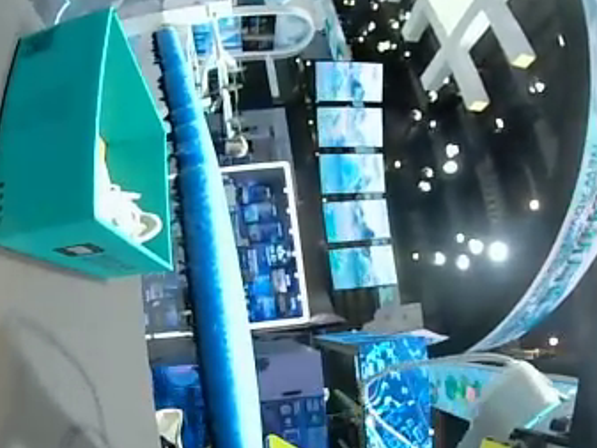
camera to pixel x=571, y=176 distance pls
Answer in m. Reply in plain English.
From the lens, pixel x=571, y=176 is about 3.59 metres away.
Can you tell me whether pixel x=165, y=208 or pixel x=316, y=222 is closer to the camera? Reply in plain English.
Pixel x=165, y=208 and pixel x=316, y=222 differ in depth, and the closer of them is pixel x=165, y=208.
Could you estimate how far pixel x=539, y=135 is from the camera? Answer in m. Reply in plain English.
In this image, the depth of pixel x=539, y=135 is roughly 4.04 metres.
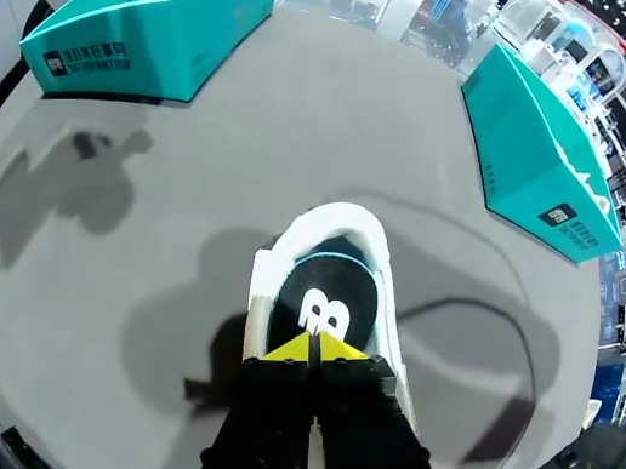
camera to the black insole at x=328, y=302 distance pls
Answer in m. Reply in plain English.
From the lens, the black insole at x=328, y=302 is about 0.13 metres away.
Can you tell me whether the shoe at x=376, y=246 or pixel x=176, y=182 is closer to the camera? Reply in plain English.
The shoe at x=376, y=246 and pixel x=176, y=182 differ in depth, and the closer of them is the shoe at x=376, y=246.
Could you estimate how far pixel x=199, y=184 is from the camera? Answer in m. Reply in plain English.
In this image, the depth of pixel x=199, y=184 is roughly 0.23 metres.
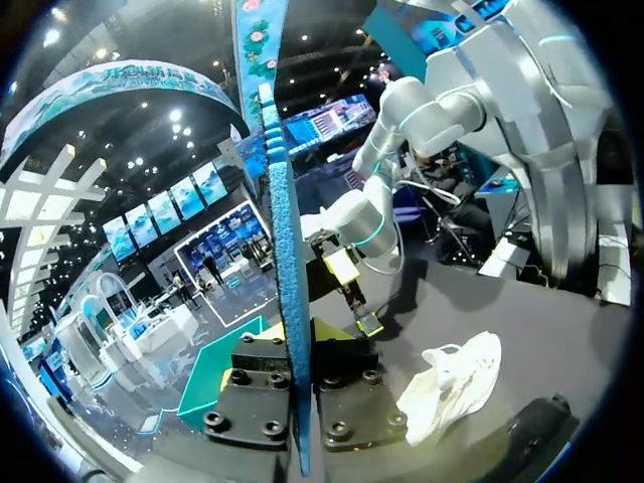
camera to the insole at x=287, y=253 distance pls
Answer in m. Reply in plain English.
From the lens, the insole at x=287, y=253 is about 0.06 metres away.
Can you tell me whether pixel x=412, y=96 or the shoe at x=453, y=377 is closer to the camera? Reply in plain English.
Pixel x=412, y=96 and the shoe at x=453, y=377 differ in depth, and the closer of them is the shoe at x=453, y=377.
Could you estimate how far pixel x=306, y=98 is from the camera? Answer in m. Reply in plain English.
In this image, the depth of pixel x=306, y=98 is roughly 4.81 metres.
